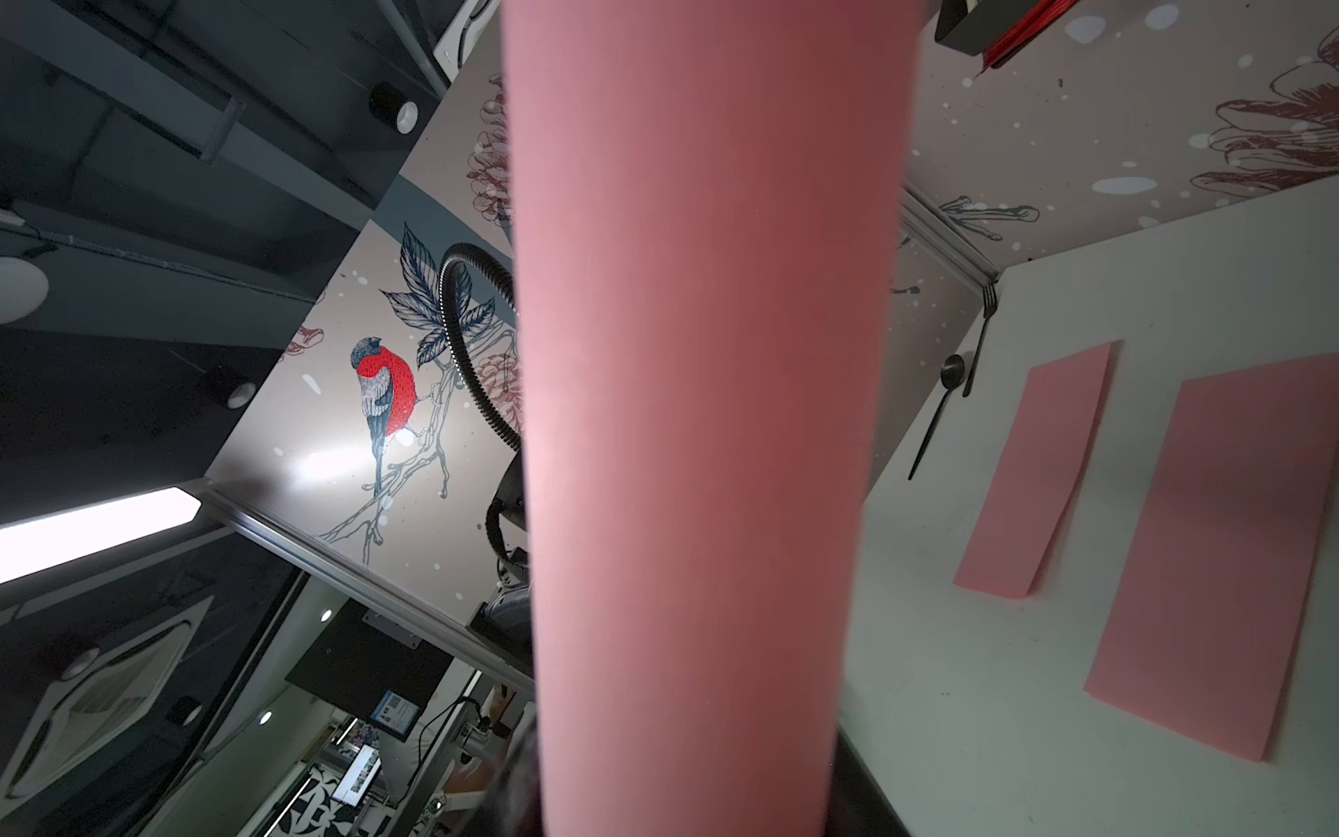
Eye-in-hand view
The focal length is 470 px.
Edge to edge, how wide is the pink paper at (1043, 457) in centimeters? around 9.1 centimetres
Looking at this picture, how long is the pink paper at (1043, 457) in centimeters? around 30.3 centimetres
